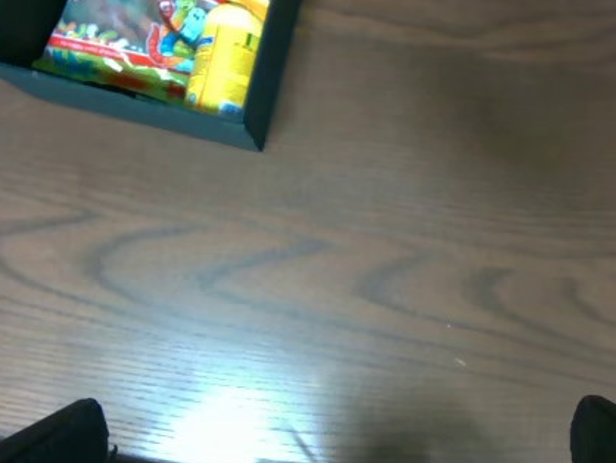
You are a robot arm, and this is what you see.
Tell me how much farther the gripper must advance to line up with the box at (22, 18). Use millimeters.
348 millimeters
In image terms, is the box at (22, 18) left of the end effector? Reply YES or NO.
YES
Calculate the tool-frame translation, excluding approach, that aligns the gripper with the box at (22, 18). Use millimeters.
left: 248 millimeters / up: 90 millimeters
